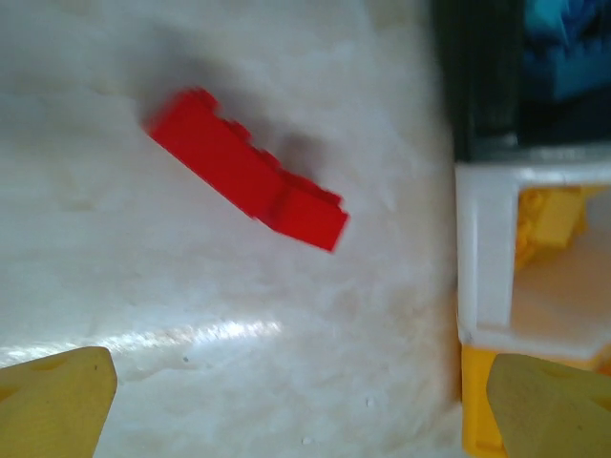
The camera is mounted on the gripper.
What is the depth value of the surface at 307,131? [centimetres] 17.6 cm.
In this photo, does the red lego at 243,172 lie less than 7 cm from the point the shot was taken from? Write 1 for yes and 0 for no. 0
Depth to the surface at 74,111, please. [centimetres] It's about 13.3 cm away.
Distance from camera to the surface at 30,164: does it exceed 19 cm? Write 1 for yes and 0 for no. 0
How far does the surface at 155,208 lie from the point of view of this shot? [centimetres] 15.6 cm or so.
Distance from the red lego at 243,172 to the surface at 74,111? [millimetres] It comes to 64 mm.
